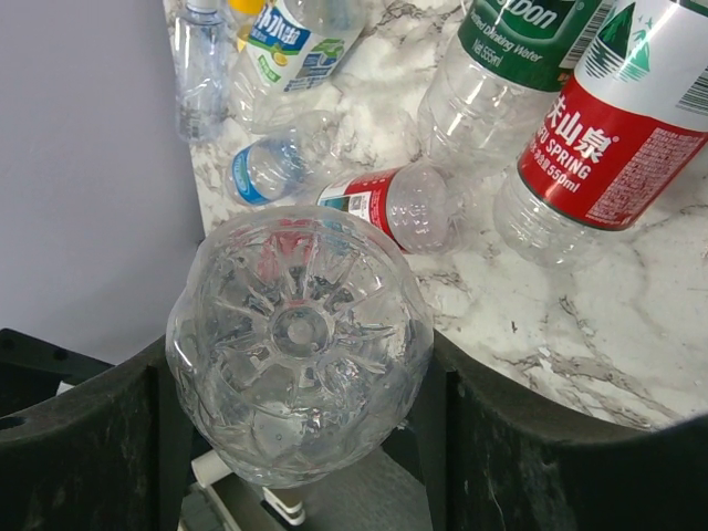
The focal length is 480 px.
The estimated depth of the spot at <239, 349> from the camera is 108mm.
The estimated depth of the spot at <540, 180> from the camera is 229mm.
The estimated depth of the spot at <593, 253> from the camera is 286mm.
